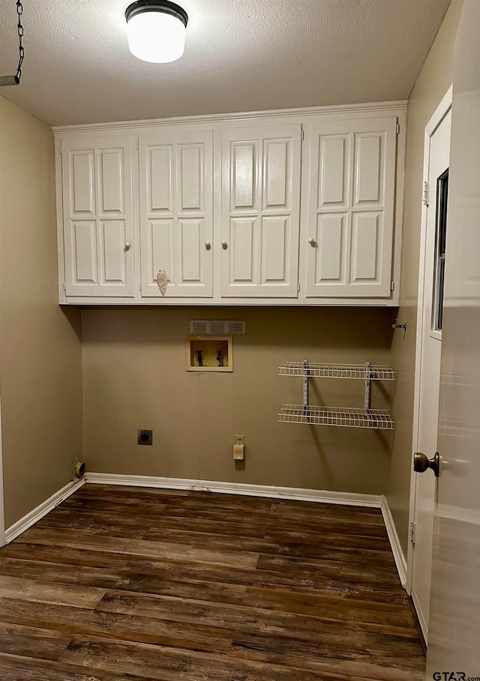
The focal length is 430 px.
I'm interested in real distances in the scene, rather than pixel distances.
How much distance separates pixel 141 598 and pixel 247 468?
4.00 ft

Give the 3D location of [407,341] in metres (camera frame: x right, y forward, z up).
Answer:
(0.86, 2.22, 0.00)

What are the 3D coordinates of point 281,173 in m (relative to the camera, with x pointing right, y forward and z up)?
(0.24, 2.53, 0.98)

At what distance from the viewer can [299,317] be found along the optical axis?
2.90m

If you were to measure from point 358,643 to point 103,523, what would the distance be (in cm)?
159

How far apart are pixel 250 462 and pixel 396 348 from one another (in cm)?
127

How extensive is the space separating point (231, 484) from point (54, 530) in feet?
3.80

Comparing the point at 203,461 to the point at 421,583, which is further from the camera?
the point at 203,461

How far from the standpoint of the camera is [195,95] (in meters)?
2.33

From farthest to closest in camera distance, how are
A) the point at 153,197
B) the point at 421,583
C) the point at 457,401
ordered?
the point at 153,197
the point at 421,583
the point at 457,401

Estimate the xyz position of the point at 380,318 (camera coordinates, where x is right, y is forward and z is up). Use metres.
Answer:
(0.91, 2.80, 0.15)

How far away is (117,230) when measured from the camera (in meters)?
2.74

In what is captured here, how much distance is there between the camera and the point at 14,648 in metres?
1.67

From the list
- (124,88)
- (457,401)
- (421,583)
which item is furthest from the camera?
(124,88)

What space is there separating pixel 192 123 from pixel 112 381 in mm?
1813

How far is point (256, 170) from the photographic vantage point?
2.56m

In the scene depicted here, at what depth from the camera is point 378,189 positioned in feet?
8.05

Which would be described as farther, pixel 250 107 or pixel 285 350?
pixel 285 350

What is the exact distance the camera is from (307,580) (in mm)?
2105

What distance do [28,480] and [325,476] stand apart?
6.20 ft

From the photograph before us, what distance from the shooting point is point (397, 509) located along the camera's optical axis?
235 centimetres

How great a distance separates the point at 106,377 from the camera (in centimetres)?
315

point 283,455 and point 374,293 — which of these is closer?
point 374,293
